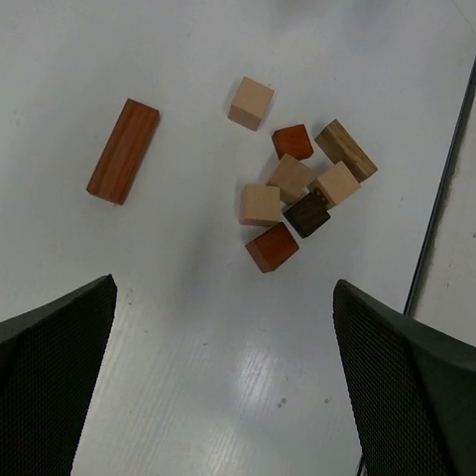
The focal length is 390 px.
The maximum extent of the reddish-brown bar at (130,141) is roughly 88 millimetres.
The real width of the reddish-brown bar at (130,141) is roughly 32 millimetres.
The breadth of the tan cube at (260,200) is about 32 millimetres.
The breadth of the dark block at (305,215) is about 35 millimetres.
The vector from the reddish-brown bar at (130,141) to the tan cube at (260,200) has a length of 122 millimetres.
